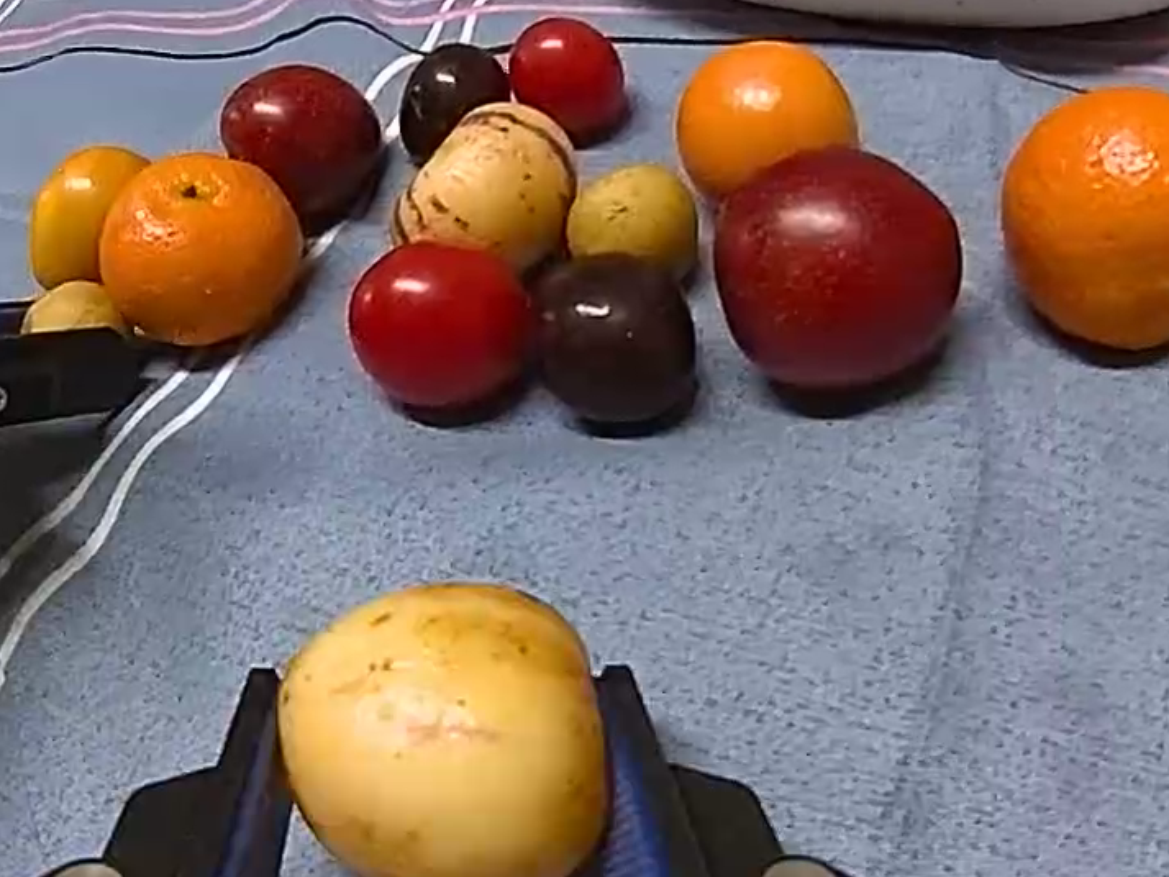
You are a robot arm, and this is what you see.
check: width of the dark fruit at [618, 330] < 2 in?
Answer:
yes
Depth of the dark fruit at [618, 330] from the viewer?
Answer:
around 6.4 in
